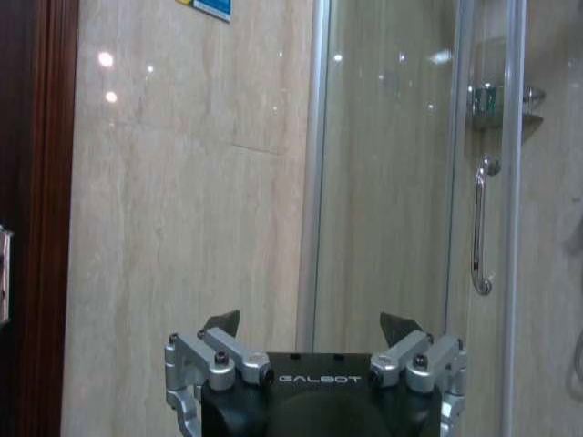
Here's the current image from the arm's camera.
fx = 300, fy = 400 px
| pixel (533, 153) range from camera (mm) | 994 |
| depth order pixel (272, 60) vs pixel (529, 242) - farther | pixel (529, 242) |
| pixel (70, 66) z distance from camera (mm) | 492 |
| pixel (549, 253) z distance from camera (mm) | 978 |
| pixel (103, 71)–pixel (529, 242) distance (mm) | 1293 |
